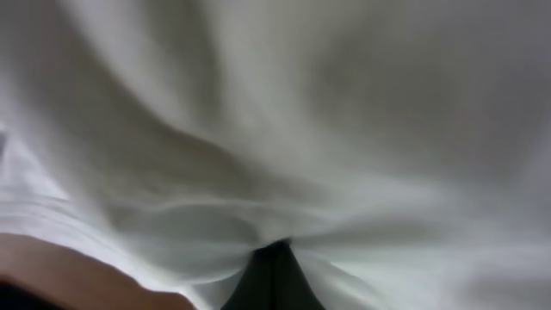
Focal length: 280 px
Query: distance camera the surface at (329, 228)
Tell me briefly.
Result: It's about 9.3 centimetres away.
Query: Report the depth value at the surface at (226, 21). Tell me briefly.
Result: About 6.0 centimetres from the camera.
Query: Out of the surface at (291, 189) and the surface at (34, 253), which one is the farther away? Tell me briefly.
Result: The surface at (34, 253) sits farther back.
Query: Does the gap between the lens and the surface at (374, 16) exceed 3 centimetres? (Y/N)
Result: Y
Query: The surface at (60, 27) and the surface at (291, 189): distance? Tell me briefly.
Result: I get 7.3 centimetres.
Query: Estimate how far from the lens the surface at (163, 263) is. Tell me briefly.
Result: It's roughly 11.0 centimetres from the lens.
